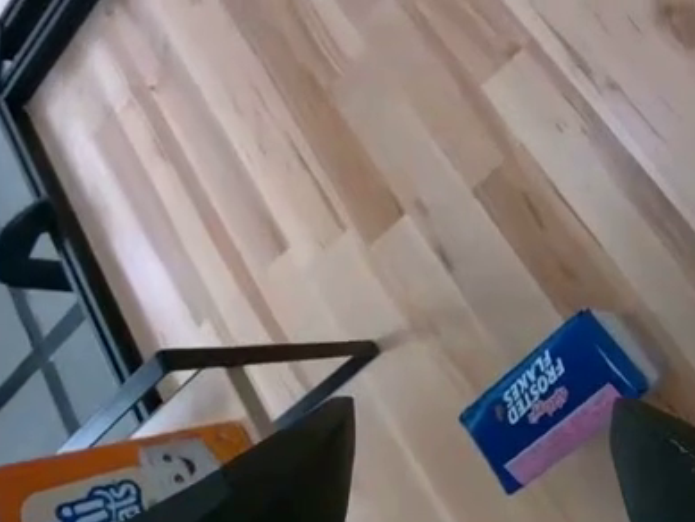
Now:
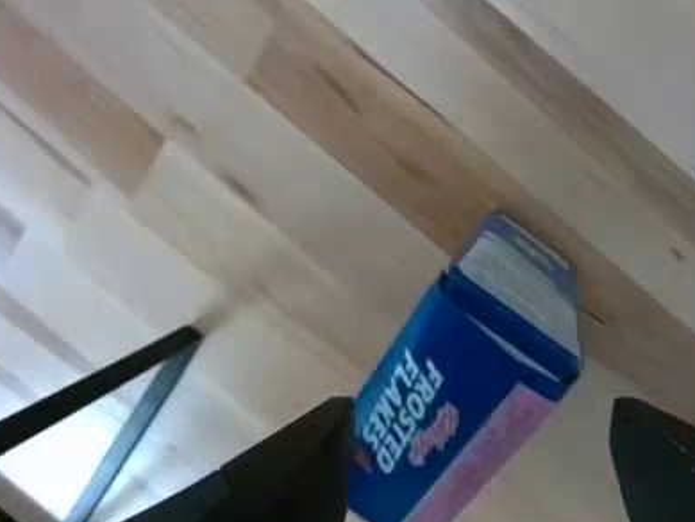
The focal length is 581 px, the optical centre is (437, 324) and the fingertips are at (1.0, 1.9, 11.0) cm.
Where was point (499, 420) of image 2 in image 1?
[590, 405]
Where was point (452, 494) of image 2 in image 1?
[549, 449]
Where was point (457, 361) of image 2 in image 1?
[576, 362]
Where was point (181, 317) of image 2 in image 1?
[368, 333]
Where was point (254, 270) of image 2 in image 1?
[432, 314]
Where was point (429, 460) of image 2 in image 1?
[540, 421]
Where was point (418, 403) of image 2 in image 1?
[545, 382]
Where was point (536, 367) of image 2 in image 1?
[622, 377]
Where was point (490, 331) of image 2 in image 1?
[600, 350]
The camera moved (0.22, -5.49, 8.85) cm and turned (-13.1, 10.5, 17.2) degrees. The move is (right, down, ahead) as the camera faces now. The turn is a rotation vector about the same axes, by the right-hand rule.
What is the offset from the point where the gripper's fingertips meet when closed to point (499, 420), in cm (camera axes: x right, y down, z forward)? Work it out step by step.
Match in image 1: (590, 405)
Lens distortion: small
Corrected for the turn = (590, 405) rotated by (13.1, -10.5, -17.2) degrees = (478, 241)
Shift in y = 241 - 420 = -179 px
Pixels from centre = 241 - 324 = -83 px
Depth = (focal length × move down - pixels from centre × move ahead) / shift = (581 × (-5.49) - (-83) × 8.85) / (-179) = (-3189.69 - (-734.55)) / (-179) = -2455.14 / (-179) = 13.7 cm
Right of the camera = (x - centre x) × depth / focal length = (499 - 437) × 13.7 / 581 = 1.5 cm
Down from the camera = (y - centre y) × depth / focal length = (420 - 324) × 13.7 / 581 = 2.3 cm
Offset = (right, down, depth) - fingertips = (1.5, 2.3, 13.7) - (1.0, 1.9, 11.0) = (0.5, 0.4, 2.7) cm
If I closed now, would that point be between the fingertips? no
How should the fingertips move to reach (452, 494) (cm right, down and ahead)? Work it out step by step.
Match in image 1: (549, 449)
Lens distortion: small
Corrected for the turn = (549, 449) rotated by (13.1, -10.5, -17.2) degrees = (452, 293)
Shift in y = 293 - 494 = -201 px
Pixels from centre = 293 - 324 = -31 px
Depth = (focal length × move down - pixels from centre × move ahead) / shift = (581 × (-5.49) - (-31) × 8.85) / (-201) = (-3189.69 - (-274.35)) / (-201) = -2915.34 / (-201) = 14.5 cm
Right of the camera = (x - centre x) × depth / focal length = (452 - 437) × 14.5 / 581 = 0.4 cm
Down from the camera = (y - centre y) × depth / focal length = (494 - 324) × 14.5 / 581 = 4.2 cm
Offset = (right, down, depth) - fingertips = (0.4, 4.2, 14.5) - (1.0, 1.9, 11.0) = (-0.6, 2.3, 3.5) cm
If I closed now, would that point be between the fingertips? no
